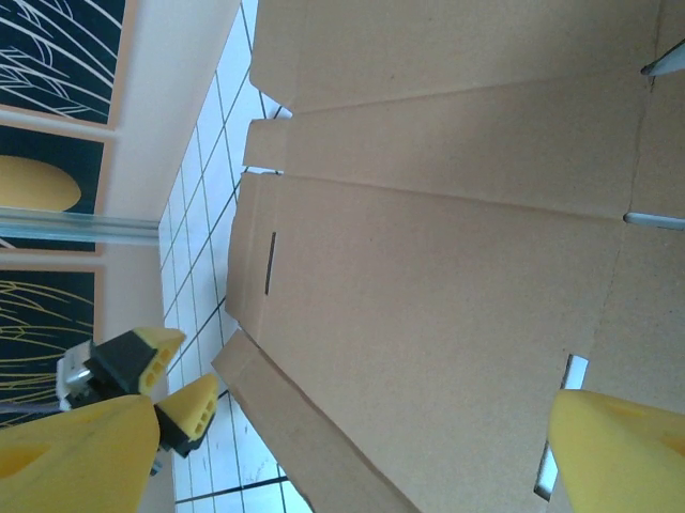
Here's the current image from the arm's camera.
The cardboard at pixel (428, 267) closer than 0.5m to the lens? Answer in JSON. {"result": true}
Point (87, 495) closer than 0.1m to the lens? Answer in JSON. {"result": true}
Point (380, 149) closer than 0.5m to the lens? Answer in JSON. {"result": true}
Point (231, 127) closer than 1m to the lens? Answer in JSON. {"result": true}
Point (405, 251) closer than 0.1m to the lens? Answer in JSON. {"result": false}
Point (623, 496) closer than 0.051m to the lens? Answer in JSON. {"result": false}
